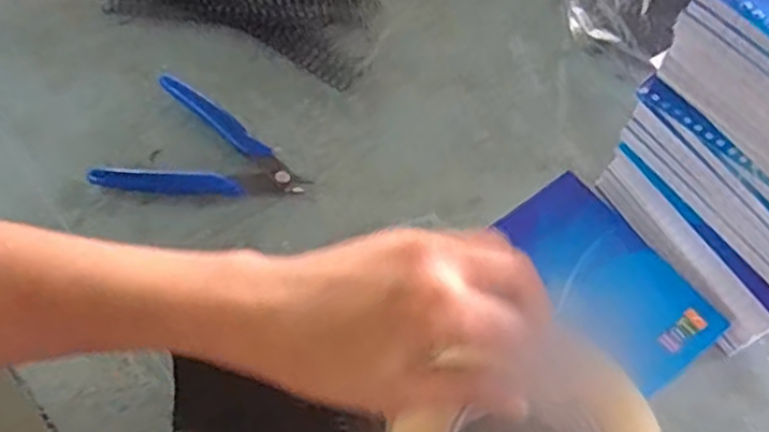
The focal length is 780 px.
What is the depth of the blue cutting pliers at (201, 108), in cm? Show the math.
Edge pixels: (87, 179), (300, 180)
Physical size across the view ≈ 13.4 cm
Size in the image = √((300 − 87)² + (180 − 179)²) = 213 px
Depth = focal length × physical size / size in the image = 780 × 13.4 / 213 = 49.1 cm
